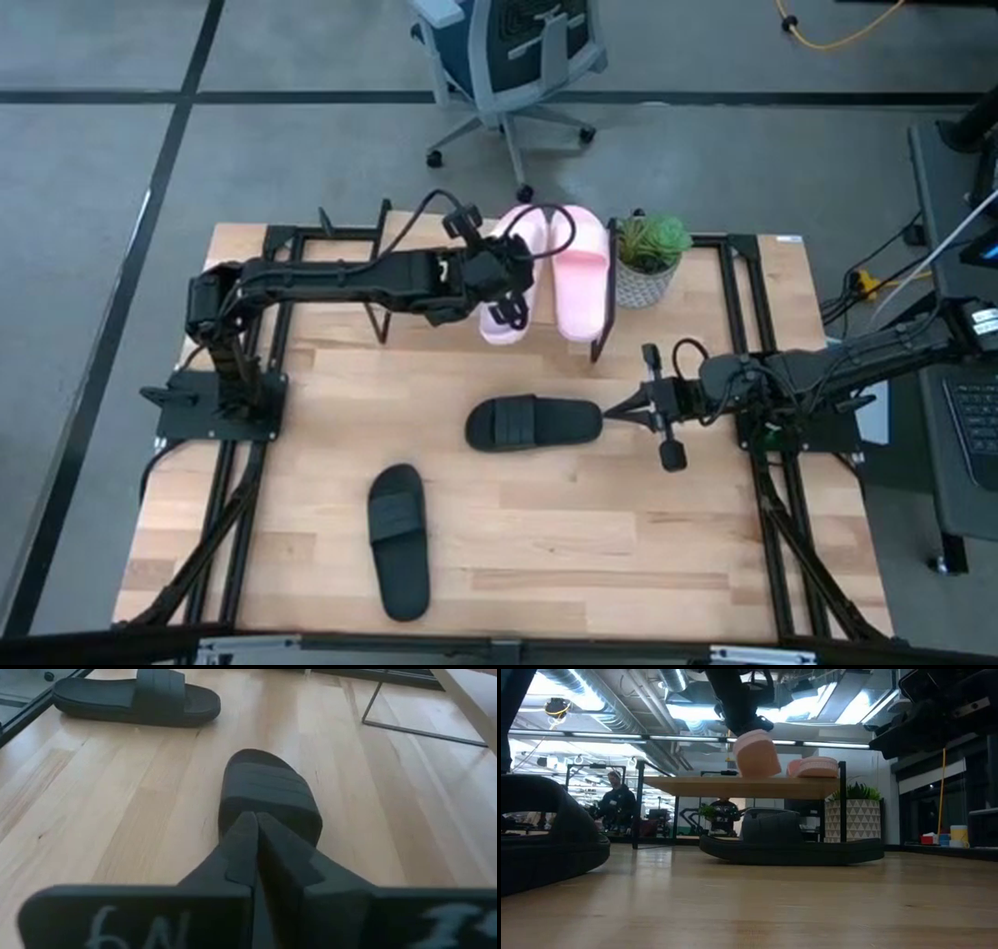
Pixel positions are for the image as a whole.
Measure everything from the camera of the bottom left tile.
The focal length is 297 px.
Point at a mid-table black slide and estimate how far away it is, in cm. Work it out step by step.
Position in the image: (268, 791)
Endpoints: (221, 791), (314, 800)
Span in the image = √((314 − 221)² + (800 − 791)²) = 93 px
True span ≈ 8.3 cm
Depth = focal length × true span / span in the image = 297 × 8.3 / 93 = 26.5 cm
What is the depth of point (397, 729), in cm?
47.8
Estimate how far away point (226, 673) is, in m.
0.576
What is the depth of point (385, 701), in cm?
54.7
